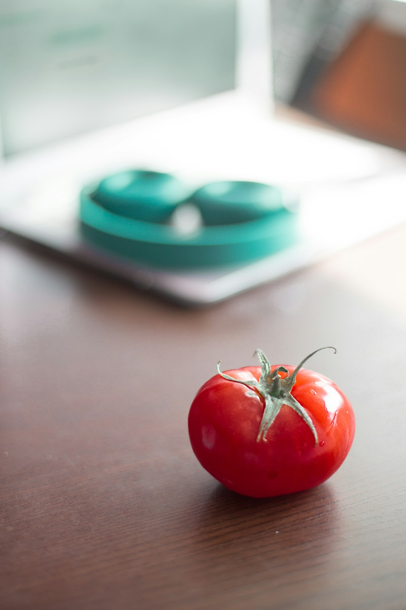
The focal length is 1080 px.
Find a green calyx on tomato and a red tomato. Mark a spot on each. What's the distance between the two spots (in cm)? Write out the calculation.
Green calyx on tomato: pixel (276, 391), depth: about 47.1 cm
Red tomato: pixel (270, 428), depth: about 46.3 cm
Difference across the image: about 1.5 cm
Depth difference = 47.1 - 46.3 = 0.8 cm
Straight-line distance = sqrt(difference across the image^2 + depth difference^2) = sqrt(1.5^2 + 0.8^2) = 1.7 cm
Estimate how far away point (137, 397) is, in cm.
58.1
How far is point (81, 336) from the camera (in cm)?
65.2
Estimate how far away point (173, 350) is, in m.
0.632
